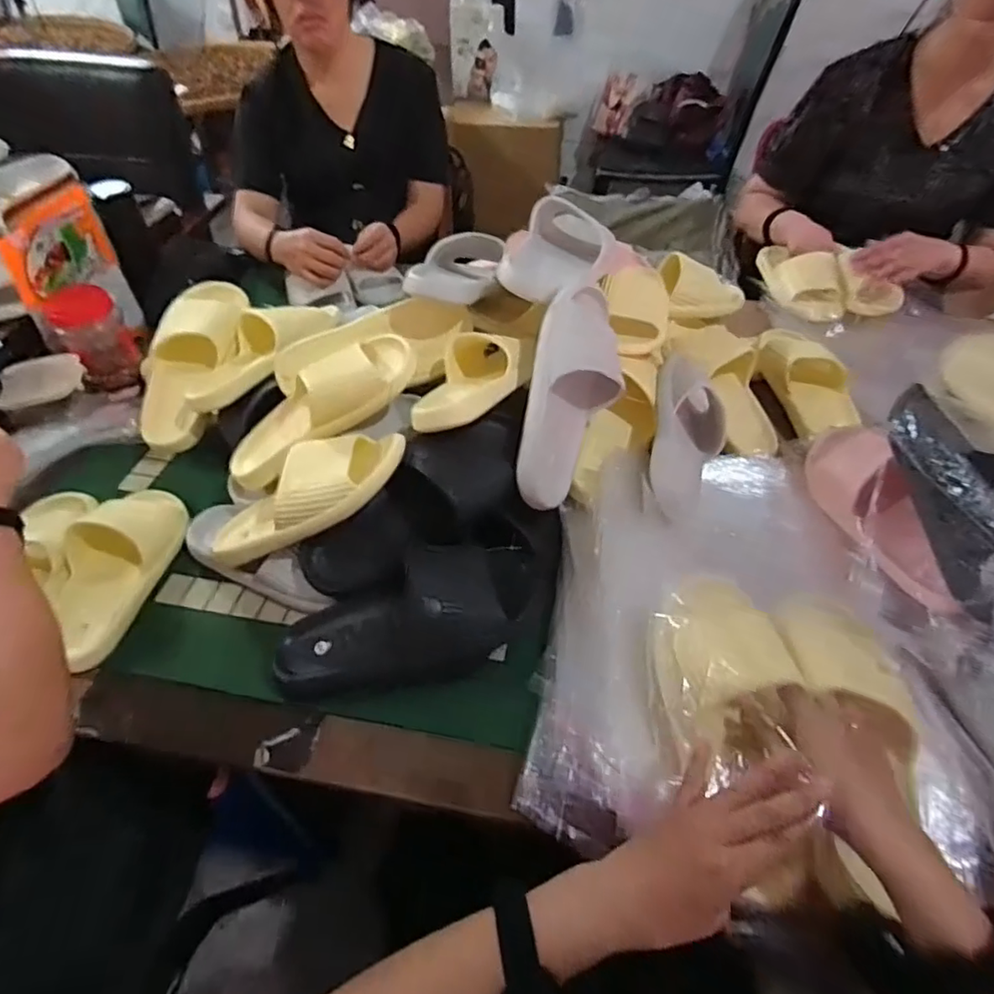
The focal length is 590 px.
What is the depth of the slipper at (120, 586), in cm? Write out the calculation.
Edges: (180, 499), (69, 667)
Actual size across the view ≈ 22.4 cm
Size in pixels = √((180 − 69)² + (667 − 499)²) = 201 px
Depth = focal length × actual size ÷ size in pixels = 590 × 22.4 ÷ 201 = 65.8 cm
